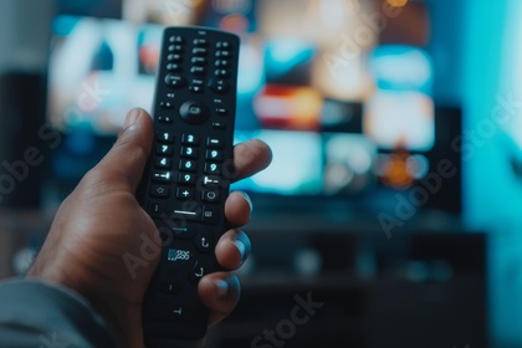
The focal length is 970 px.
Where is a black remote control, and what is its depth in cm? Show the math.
Location: (188, 174)
Opposite edges: (173, 346), (203, 27)
Apparent size = sqrt((203 - 173)^2 + (346 - 27)^2) = 320 px
Actual size ≈ 19.0 cm
Depth = focal length * actual size / apparent size = 970 * 19.0 / 320 = 57.6 cm
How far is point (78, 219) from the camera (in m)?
0.558
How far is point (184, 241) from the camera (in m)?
0.564
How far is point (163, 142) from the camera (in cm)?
58.2
